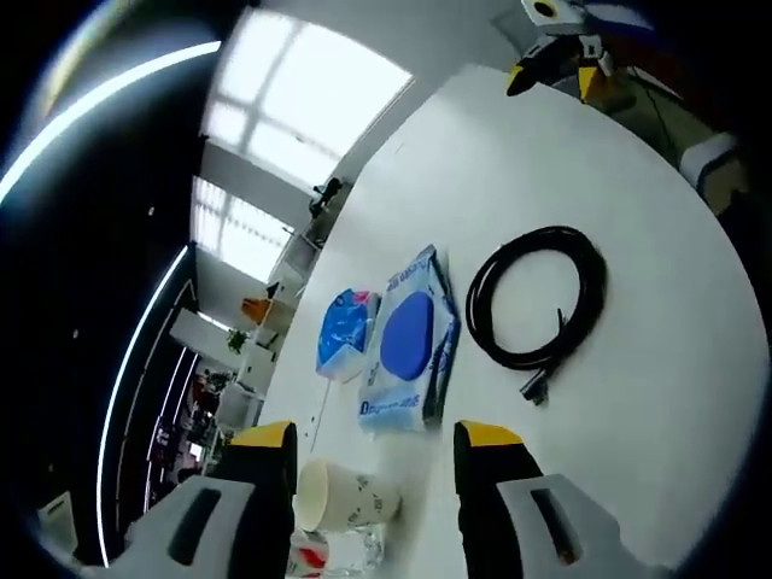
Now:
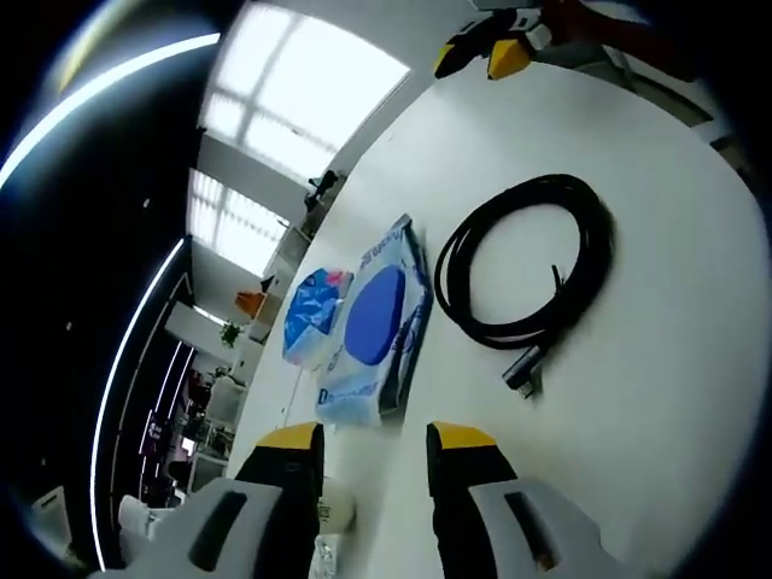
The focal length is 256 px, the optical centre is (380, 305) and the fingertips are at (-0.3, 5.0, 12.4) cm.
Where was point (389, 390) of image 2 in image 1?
[429, 402]
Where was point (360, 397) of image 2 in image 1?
[403, 408]
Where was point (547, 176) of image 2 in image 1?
[554, 226]
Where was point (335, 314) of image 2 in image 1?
[368, 333]
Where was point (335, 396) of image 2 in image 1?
[377, 407]
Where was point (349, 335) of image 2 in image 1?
[384, 354]
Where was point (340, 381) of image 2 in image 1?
[380, 394]
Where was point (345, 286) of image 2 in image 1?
[373, 307]
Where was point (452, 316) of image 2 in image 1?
[479, 342]
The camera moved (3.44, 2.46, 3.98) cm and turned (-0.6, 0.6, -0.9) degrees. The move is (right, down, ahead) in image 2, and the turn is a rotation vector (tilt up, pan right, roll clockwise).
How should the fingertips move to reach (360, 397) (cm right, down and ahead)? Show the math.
In image 1: (403, 408)
Lens distortion: small
Without the rotation = (403, 408) rotated by (0.6, -0.6, 0.9) degrees = (399, 405)
Parallax in x = 399 - 360 = 39 px
Pixels from centre = 399 - 380 = 19 px
Depth = (focal length · move right - pixels from centre · move ahead) / parallax = (256 · 3.44 - 19 · 3.98) / 39 = (880.64 - 75.62) / 39 = 805.02 / 39 = 20.6 cm
Right of the camera ≈ -1.7 cm
Down from the camera ≈ 7.8 cm
Offset = (right, down, depth) - fingertips = (-1.7, 7.8, 20.6) - (-0.3, 5.0, 12.4) = (-1.4, 2.8, 8.2) cm
Would closing now pinch that exact spot? no
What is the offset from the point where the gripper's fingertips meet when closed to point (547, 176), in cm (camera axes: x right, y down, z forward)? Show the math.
In image 1: (554, 226)
Lens distortion: too large to triangulate
Depth ≈ 14.0 cm
Right of the camera ≈ 12.2 cm
Down from the camera ≈ -9.5 cm
Offset = (right, down, depth) - fingertips = (12.2, -9.5, 14.0) - (-0.3, 5.0, 12.4) = (12.5, -14.5, 1.6) cm
Would closing now pinch that exact spot? no
